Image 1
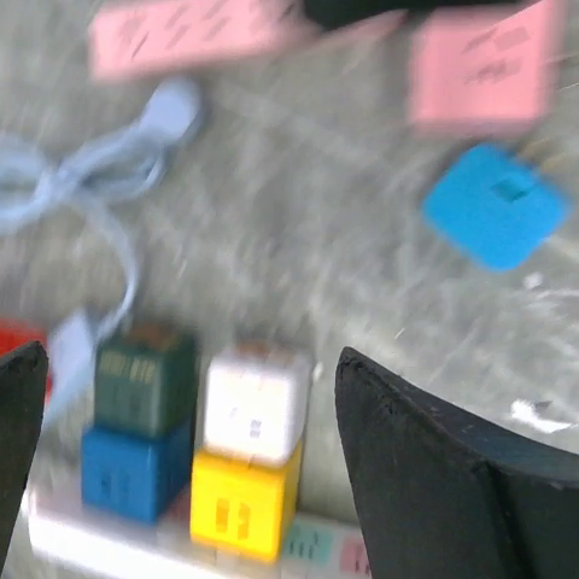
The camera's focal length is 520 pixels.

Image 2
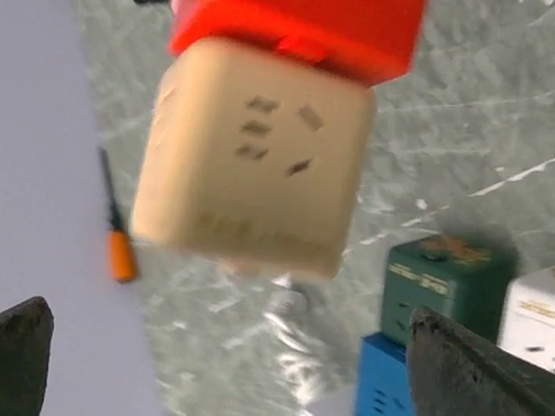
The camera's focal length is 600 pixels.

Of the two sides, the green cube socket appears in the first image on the left.
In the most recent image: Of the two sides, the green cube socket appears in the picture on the right.
